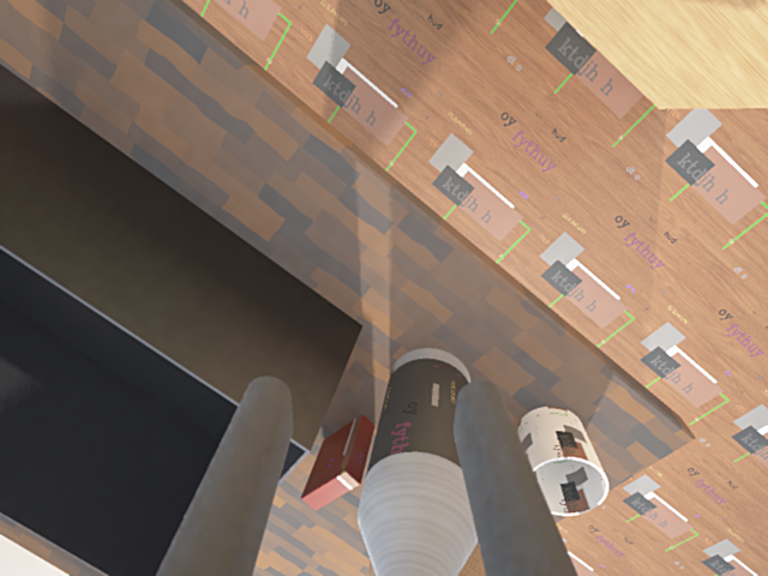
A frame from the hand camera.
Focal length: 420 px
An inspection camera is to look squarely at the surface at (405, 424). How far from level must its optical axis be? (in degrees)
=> 0
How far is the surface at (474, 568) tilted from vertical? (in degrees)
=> 0
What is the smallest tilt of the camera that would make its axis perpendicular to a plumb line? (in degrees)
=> 65
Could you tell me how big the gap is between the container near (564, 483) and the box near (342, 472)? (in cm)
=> 12
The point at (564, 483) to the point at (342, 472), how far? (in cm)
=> 17
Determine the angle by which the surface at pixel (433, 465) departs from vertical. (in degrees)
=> 0
